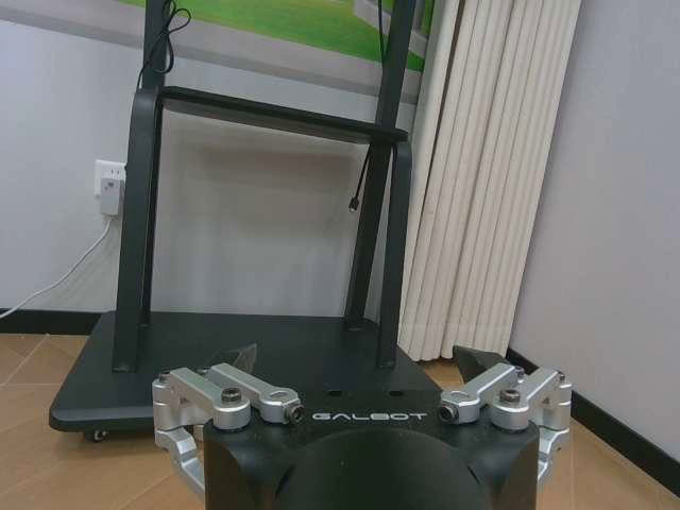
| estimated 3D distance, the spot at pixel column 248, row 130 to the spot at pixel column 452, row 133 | 49.9 cm |
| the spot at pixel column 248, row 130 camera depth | 102.1 cm |
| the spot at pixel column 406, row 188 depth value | 89.7 cm |
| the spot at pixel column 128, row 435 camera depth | 70.4 cm |
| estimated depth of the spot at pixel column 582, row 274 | 101.4 cm |
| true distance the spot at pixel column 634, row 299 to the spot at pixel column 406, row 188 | 54.9 cm |
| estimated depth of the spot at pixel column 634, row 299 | 89.0 cm |
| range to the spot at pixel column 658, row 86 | 86.9 cm |
